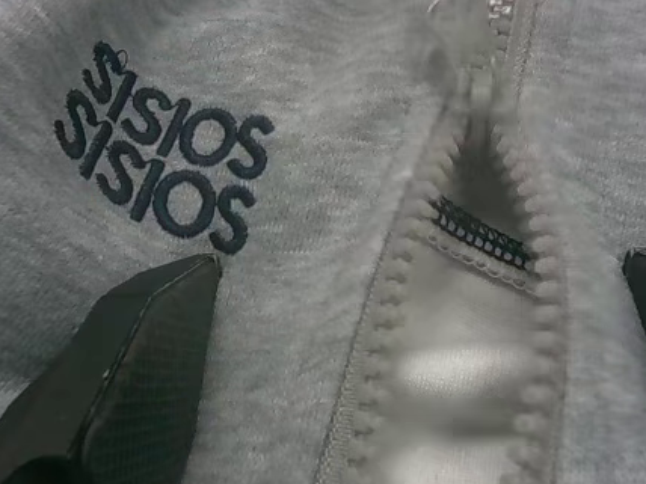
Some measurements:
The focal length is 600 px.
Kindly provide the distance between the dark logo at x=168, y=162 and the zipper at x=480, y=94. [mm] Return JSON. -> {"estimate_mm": 57}
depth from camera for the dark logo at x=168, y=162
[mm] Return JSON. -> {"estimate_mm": 107}
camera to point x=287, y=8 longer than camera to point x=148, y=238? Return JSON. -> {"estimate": true}
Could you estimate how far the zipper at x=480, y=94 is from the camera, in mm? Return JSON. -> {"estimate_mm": 106}
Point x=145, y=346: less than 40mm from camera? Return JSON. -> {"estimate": false}
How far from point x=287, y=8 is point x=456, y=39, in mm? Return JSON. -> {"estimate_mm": 35}
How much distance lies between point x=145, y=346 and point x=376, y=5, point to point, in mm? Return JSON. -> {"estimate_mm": 86}
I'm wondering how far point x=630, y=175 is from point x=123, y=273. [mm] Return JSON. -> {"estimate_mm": 88}
